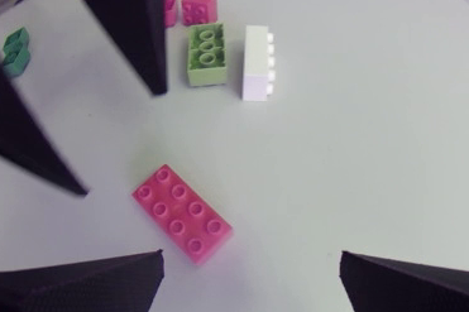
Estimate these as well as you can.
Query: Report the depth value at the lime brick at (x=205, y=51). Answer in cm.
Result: Approximately 21.9 cm
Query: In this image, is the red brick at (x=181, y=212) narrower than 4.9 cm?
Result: Yes
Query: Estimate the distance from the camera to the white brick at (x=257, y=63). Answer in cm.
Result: Approximately 20.3 cm
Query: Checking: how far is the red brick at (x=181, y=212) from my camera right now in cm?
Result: Approximately 16.9 cm
